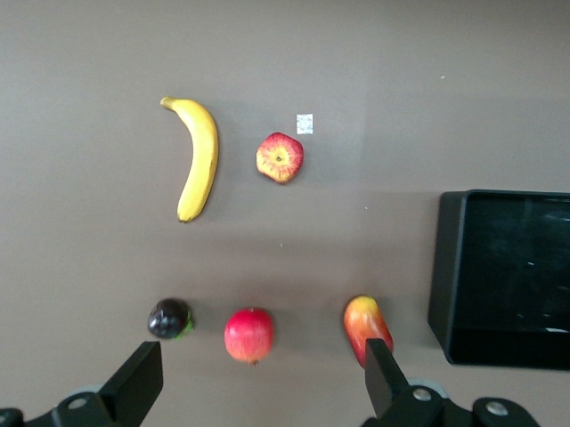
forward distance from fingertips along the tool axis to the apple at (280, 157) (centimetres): 32.9
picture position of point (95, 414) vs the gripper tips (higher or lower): lower
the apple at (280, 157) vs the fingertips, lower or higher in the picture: higher
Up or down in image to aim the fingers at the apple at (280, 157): up
